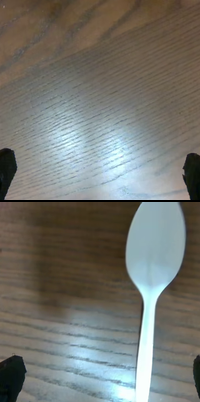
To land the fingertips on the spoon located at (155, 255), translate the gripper 33 millimetres to the right, 47 millimetres up and 52 millimetres forward.
